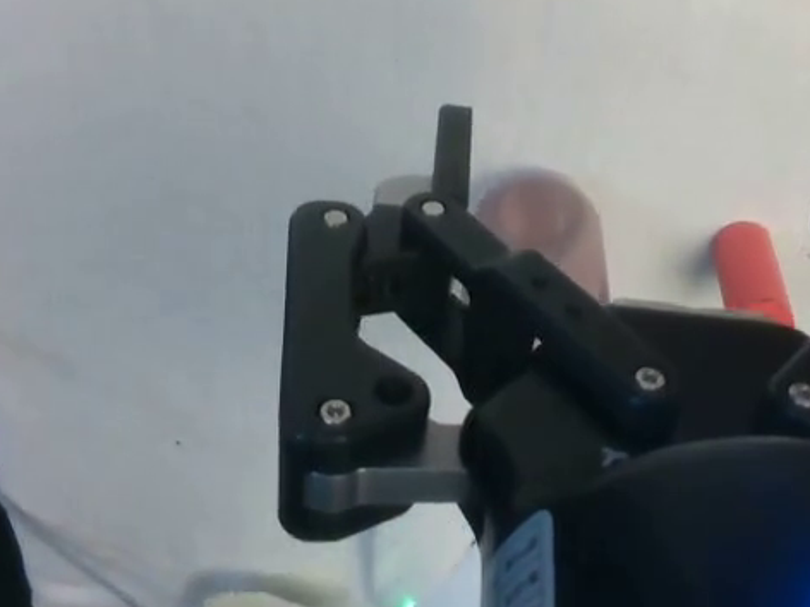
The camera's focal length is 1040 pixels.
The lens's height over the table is 40.7 cm.
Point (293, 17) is 0.0 cm above the table.
